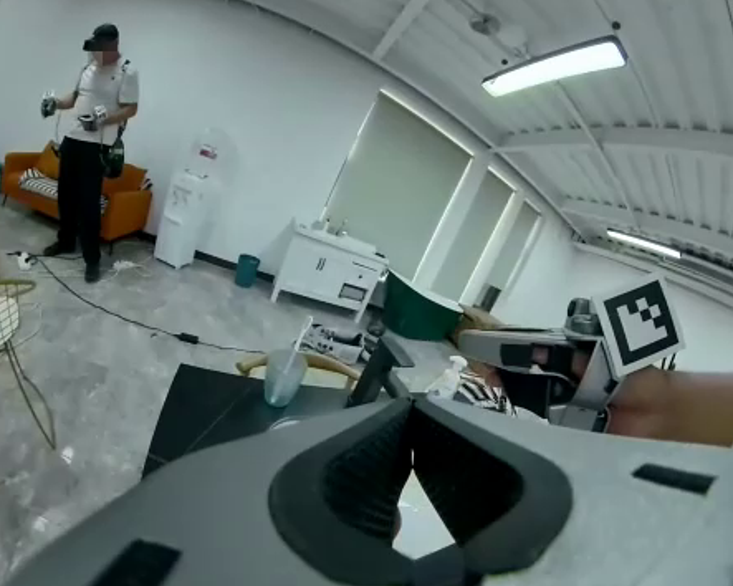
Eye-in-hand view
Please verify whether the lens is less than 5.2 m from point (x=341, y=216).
yes

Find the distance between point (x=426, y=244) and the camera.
3.26 m

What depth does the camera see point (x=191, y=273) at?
2.17 m

